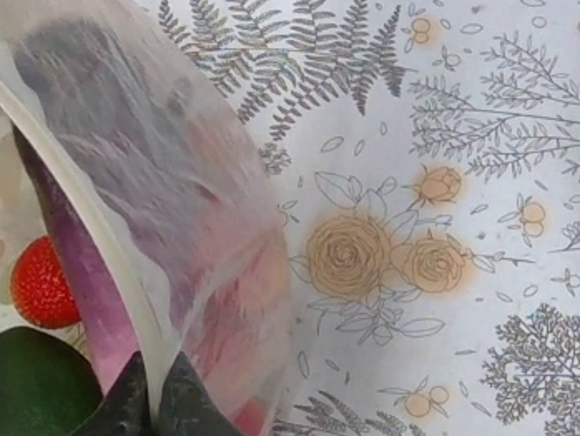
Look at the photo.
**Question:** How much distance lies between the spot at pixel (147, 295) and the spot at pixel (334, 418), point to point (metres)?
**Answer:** ~0.240 metres

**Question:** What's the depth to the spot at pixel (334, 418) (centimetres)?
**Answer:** ~34.5 centimetres

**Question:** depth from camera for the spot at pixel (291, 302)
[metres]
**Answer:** ~0.357 metres

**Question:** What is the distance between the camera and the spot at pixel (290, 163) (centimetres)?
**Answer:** ~37.4 centimetres

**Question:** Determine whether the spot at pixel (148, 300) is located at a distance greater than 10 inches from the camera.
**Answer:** no

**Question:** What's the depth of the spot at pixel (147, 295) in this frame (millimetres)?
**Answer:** ~123 millimetres

